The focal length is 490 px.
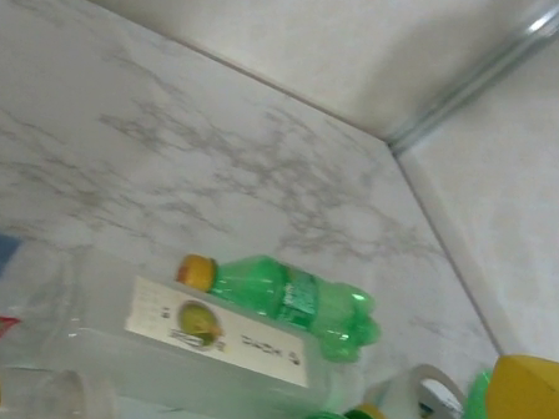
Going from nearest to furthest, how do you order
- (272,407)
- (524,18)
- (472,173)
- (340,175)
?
(272,407), (340,175), (524,18), (472,173)

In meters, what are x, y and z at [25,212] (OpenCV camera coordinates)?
(-0.159, 0.002, 0.293)

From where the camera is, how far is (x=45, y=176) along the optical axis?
12.60 inches

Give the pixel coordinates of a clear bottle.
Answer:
[213, 347]

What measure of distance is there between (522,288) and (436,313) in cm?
19.0

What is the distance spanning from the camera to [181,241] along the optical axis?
37.7cm

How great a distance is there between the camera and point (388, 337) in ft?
1.67

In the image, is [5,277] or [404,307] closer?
[5,277]

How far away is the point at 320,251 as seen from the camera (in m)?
0.51

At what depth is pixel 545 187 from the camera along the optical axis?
28.83 inches

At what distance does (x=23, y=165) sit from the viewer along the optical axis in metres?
0.31

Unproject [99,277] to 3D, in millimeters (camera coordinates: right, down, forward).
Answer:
(-90, 34, 236)

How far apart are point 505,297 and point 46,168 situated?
664 millimetres

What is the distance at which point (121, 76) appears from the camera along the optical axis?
446 millimetres

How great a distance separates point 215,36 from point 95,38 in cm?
17.0

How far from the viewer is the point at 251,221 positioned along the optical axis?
0.46 metres

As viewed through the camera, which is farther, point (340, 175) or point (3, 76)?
point (340, 175)

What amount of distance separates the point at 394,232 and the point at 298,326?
36.5 centimetres
